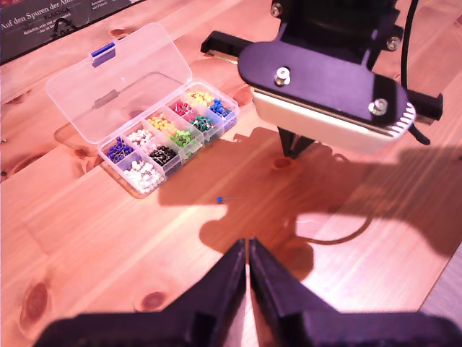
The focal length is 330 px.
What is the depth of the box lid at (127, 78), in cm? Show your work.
True size ≈ 13.1 cm
Opposite edges: (66, 116), (176, 48)
Size in pixels = √((176 - 66)² + (116 - 48)²) = 129 px
Depth = focal length × true size / size in pixels = 330 × 13.1 / 129 = 33.5 cm
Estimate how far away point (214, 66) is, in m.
0.377
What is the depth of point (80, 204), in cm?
28.0
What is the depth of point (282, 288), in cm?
9.0
